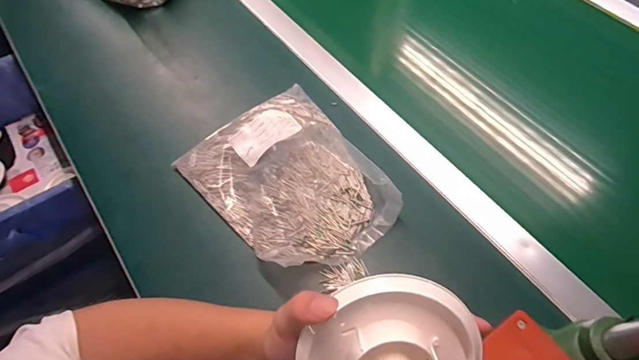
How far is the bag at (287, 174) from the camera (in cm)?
46.9
